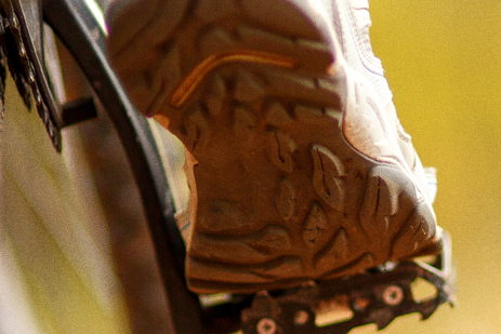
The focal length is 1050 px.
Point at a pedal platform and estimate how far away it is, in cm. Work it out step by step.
Pixel: (346, 305)
Edge pixels: (241, 333), (451, 275)
Size in pixels = sqrt((451 - 241)**2 + (333 - 275)**2) = 218 px
Physical size ~ 10.7 cm
Depth = focal length * physical size / size in pixels = 1050 * 10.7 / 218 = 51.5 cm
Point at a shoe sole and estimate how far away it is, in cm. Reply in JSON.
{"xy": [259, 120], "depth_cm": 42.5}
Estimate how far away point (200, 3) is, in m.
0.395
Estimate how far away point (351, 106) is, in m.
0.431
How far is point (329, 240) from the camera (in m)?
0.457
